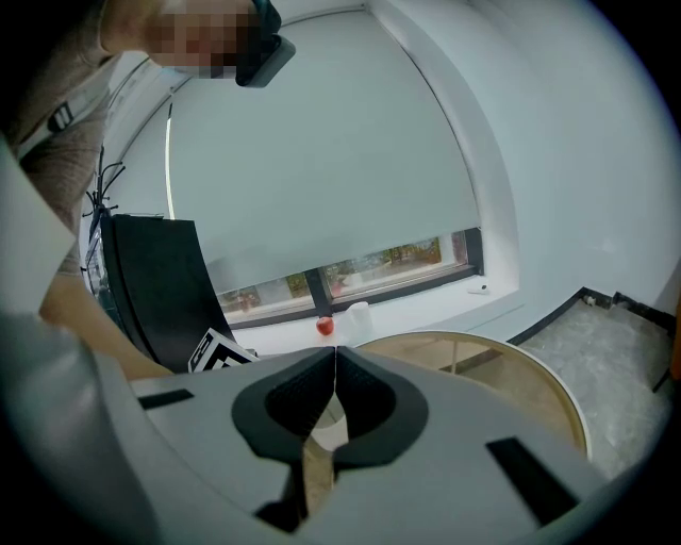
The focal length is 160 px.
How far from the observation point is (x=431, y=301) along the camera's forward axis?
68.7cm

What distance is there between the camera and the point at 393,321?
0.64m

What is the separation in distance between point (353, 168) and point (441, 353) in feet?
2.51

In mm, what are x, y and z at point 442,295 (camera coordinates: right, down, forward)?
(506, 122, 708)

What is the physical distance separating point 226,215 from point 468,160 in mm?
1259

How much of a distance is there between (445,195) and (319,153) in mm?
602

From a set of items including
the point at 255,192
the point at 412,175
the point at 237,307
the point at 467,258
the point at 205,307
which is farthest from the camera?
the point at 237,307

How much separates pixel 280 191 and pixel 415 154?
64.1 centimetres

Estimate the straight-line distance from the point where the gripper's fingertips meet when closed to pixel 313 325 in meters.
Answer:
0.73

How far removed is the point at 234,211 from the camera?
2.342 feet

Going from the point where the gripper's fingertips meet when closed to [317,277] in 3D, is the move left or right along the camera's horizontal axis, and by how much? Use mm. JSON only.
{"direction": "left", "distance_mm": 100}

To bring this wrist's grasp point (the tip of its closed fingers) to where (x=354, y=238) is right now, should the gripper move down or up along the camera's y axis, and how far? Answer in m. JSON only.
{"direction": "up", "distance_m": 0.192}

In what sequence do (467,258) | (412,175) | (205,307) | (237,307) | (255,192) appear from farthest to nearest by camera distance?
1. (237,307)
2. (467,258)
3. (255,192)
4. (412,175)
5. (205,307)

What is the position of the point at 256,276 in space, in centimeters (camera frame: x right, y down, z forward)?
(-41.9, 2.9, 77.0)

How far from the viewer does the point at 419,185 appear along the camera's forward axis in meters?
0.62

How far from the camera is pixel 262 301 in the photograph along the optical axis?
1.04 m

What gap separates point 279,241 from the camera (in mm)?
725

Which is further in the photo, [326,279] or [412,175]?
[326,279]

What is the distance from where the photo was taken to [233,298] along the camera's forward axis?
1.04 meters

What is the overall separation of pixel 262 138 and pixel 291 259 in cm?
63.6

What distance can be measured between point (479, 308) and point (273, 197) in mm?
1012

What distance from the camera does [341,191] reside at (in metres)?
0.66

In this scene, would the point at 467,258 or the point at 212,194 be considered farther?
the point at 467,258

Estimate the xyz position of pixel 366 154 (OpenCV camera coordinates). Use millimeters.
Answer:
(121, -511, 616)

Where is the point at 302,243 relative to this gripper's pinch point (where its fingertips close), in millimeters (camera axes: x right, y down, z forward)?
(-159, -178, 612)

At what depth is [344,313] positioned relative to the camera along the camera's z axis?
0.84 metres
